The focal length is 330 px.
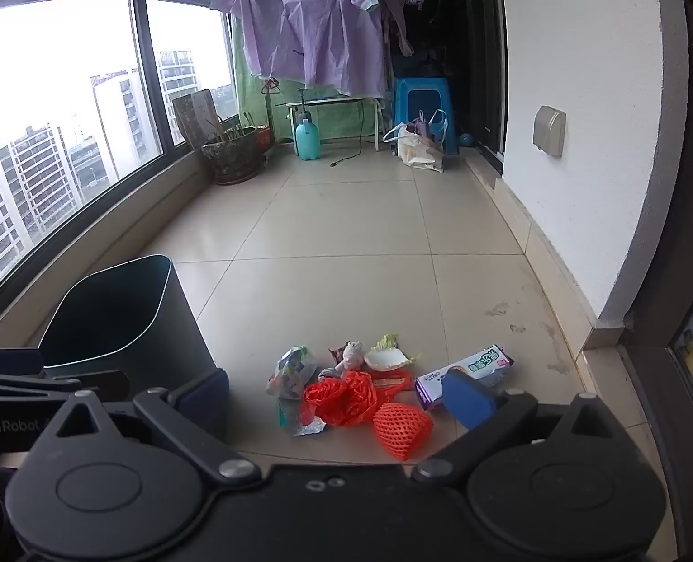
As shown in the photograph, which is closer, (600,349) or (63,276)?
(600,349)

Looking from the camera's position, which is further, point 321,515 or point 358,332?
point 358,332

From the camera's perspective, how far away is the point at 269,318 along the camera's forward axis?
760 millimetres

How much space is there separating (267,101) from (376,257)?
142.3 centimetres

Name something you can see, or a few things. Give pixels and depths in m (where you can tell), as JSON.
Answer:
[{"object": "orange foam net", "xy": [401, 428]}, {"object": "orange plastic bag", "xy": [344, 396], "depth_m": 0.514}, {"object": "crumpled printed wrapper", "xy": [290, 373], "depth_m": 0.585}, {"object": "cabbage scrap", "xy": [385, 355], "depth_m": 0.636}, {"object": "purple-white carton", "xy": [469, 368]}]

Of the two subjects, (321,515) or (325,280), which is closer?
(321,515)

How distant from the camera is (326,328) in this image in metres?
0.72

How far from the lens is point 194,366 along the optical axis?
0.46m

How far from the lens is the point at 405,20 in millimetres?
1445

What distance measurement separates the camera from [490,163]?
141.6cm

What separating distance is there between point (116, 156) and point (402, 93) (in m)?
1.39

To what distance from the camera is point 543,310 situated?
2.293 feet

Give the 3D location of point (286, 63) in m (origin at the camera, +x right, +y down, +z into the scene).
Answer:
(-0.307, -1.135, 1.462)

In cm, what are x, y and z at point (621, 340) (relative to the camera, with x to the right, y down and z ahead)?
(56.7, 11.7, 50.9)

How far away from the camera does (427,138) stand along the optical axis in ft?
4.58

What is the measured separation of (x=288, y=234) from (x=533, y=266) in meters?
0.76

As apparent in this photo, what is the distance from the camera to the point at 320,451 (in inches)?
19.26

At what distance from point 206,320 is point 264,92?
1.57m
